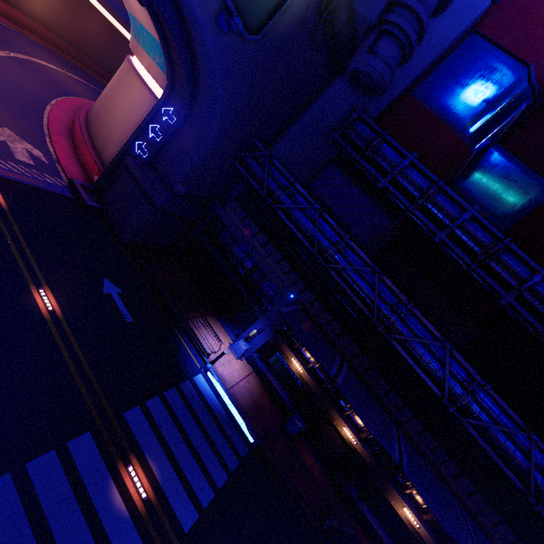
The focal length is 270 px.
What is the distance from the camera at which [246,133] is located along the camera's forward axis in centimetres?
1739

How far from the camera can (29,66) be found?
2653 cm

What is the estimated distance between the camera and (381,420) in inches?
531

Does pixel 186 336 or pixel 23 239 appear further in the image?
pixel 186 336

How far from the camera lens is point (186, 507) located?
971 cm

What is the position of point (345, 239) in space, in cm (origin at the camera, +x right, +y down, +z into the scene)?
(423, -188, 1565)

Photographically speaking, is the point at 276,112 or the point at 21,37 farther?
the point at 21,37

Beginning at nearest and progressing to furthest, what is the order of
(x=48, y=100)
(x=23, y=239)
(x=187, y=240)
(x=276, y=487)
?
(x=23, y=239)
(x=276, y=487)
(x=187, y=240)
(x=48, y=100)

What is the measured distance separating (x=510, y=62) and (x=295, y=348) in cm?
2389

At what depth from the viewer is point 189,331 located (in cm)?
1648

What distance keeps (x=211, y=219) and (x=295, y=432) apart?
15411 mm

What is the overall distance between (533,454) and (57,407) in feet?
63.8

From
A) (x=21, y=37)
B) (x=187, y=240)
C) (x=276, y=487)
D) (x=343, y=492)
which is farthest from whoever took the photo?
(x=21, y=37)

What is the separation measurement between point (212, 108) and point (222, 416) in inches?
659

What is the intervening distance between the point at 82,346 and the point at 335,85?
21.1 meters

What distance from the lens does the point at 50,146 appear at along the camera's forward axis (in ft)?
63.8

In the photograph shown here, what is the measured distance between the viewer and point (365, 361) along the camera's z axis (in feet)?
53.6

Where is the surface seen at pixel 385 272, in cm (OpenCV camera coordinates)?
(1105, 4, 2648)

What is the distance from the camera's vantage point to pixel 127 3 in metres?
18.8

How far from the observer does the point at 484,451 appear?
1530cm

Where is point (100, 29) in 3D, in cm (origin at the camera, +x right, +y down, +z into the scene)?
(-2582, -3658, 4100)

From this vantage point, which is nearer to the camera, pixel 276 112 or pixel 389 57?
pixel 389 57

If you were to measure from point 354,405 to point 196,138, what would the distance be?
1705cm
